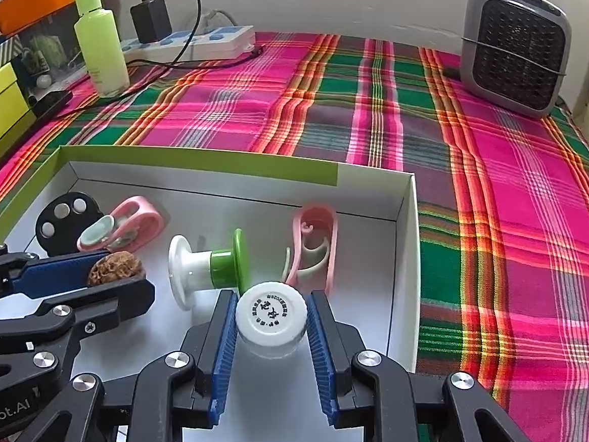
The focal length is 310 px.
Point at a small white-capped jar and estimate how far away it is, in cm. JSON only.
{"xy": [271, 313], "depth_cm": 11.0}
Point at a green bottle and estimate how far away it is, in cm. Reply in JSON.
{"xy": [102, 40], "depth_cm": 27.4}
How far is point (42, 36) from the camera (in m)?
0.38
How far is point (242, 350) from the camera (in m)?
0.13
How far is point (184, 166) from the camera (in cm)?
17.5
